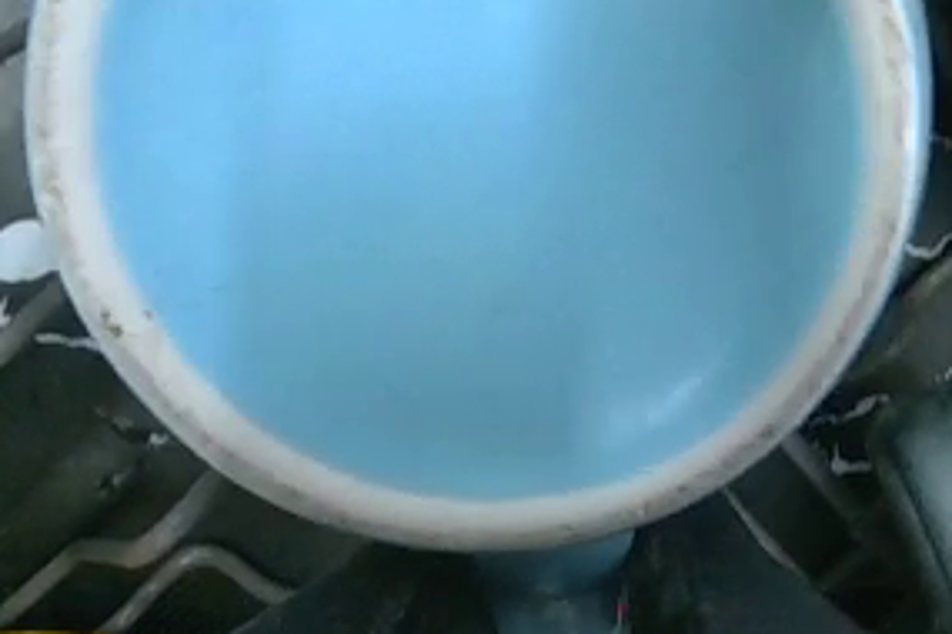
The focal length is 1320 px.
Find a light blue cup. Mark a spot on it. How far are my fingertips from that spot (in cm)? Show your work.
Where the fingertips would meet: at (565, 470), depth ≈ 14.9 cm
Light blue cup: at (482, 61), depth ≈ 8.5 cm
Forward = object depth - fingertip depth = 8.5 - 14.9 = -6.4 cm
Right of the fingertips ≈ -0.2 cm
Down from the fingertips ≈ -3.4 cm
Straight-line distance = √(forward² + right² + down²) = √((-6.4)² + (-0.2)² + (-3.4)²) = 7.2 cm
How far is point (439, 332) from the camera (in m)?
0.089
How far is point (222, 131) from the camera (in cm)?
8.5
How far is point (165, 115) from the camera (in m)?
0.084
